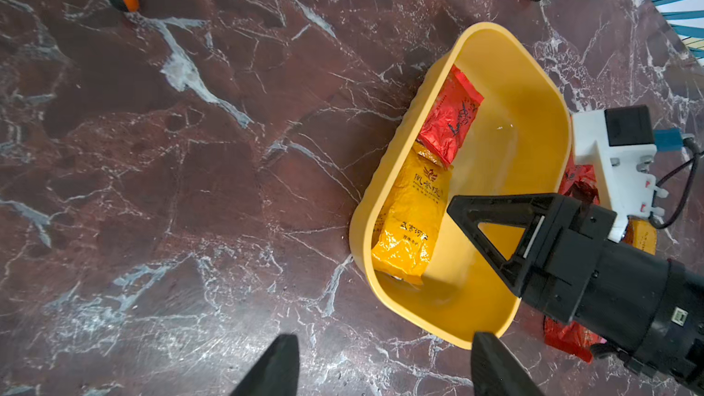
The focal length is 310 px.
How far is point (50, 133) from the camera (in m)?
0.19
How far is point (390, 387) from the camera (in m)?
0.29
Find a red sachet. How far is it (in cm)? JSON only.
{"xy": [448, 120], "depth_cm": 28.4}
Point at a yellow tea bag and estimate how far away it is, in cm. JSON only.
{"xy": [408, 221], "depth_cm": 25.3}
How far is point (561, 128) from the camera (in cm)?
31.6
